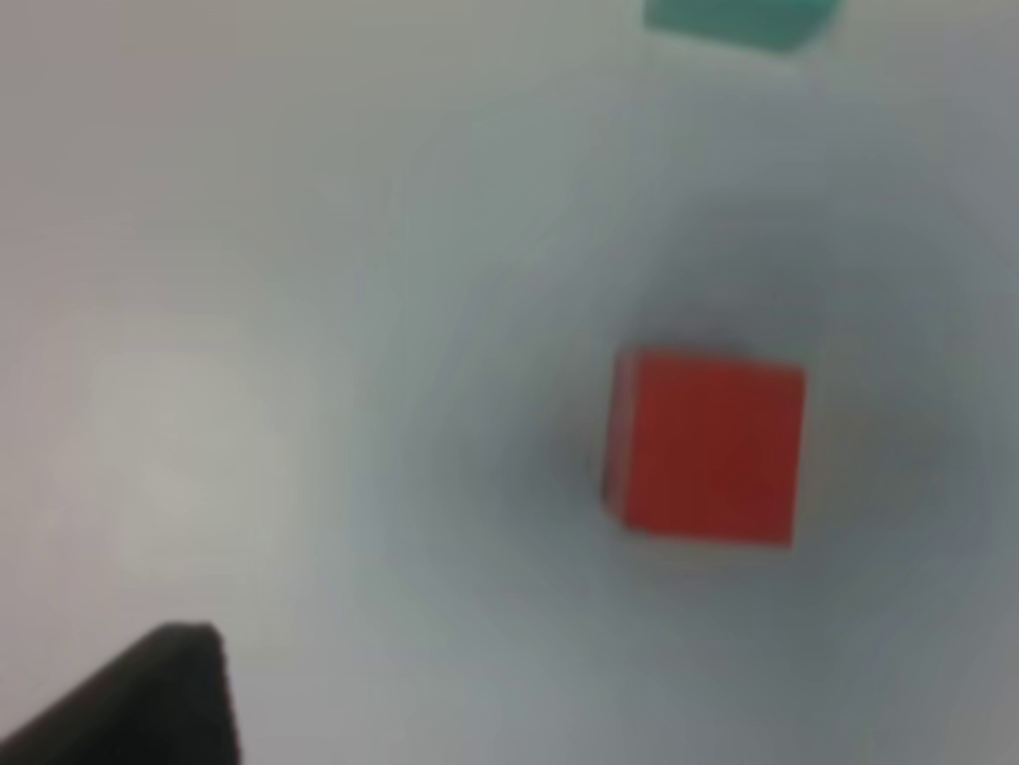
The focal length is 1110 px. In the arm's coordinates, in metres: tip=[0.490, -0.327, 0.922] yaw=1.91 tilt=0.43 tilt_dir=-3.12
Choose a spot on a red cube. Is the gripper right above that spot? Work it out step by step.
Red cube: pixel (706, 428)
Going straight down, the gripper lands at: (515, 523)
Gap right in the image ≈ 0.041 m
Gap up in the image ≈ 0.024 m
Image right, in the arm's axes = (cos(yaw), sin(yaw)) = (cos(1.91), sin(1.91)) = (-0.333, 0.943)
Image up, in the arm's axes = (-sin(yaw), cos(yaw)) = (-0.943, -0.333)
Move = gap right × image right + gap up × image up = 0.041 × (-0.333, 0.943) + 0.024 × (-0.943, -0.333) = (-0.036, 0.031) m
New position = tip + move = (0.490, -0.327) + (-0.036, 0.031) = (0.454, -0.296) m
Length of the move = √((-0.036)² + 0.031²) = 0.048 m
Lined up (within 0.02 m)? 0.048 ≥ 0.02, so no
